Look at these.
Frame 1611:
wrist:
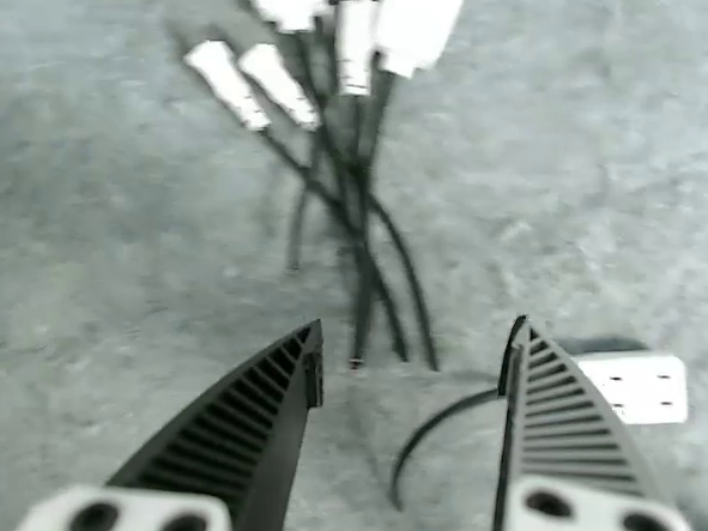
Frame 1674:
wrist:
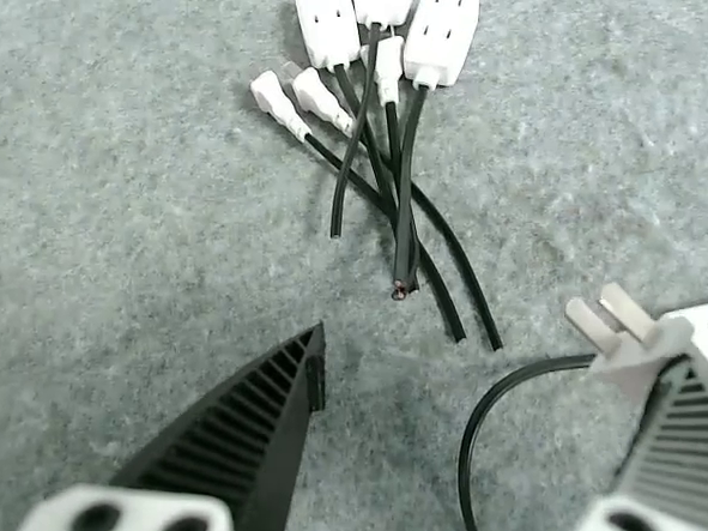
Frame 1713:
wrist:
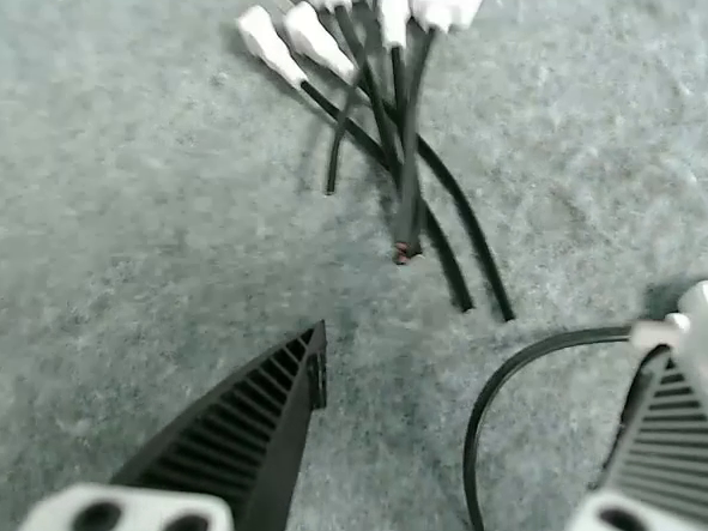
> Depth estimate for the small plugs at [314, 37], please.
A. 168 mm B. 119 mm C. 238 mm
C
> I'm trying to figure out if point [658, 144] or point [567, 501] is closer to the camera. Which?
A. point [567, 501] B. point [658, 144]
A
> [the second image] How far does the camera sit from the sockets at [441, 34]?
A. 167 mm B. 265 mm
B
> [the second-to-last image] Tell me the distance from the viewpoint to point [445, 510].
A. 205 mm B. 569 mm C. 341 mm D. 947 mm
A
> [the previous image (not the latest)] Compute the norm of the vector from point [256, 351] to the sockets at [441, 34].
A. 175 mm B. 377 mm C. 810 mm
A
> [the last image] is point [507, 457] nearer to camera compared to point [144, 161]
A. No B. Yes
B
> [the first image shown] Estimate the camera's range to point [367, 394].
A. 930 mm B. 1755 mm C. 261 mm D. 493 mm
C
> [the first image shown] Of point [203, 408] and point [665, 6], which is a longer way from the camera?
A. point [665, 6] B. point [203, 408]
A
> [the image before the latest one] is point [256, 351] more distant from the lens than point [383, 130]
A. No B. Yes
A
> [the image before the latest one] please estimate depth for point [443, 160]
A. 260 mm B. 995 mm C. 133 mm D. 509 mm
A
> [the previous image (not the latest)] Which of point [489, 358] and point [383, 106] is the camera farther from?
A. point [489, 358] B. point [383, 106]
B
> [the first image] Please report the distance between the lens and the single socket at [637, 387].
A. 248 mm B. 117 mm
A
